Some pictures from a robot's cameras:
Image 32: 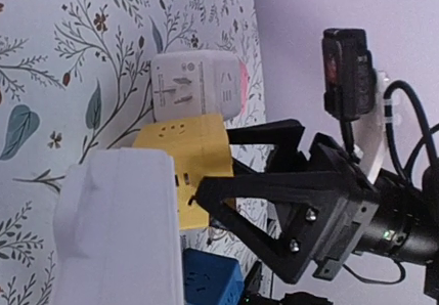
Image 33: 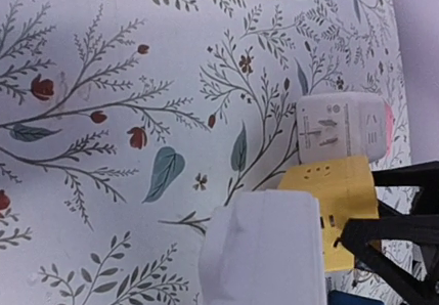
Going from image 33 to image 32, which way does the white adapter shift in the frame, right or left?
left
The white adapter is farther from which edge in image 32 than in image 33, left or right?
right
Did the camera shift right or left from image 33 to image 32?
right
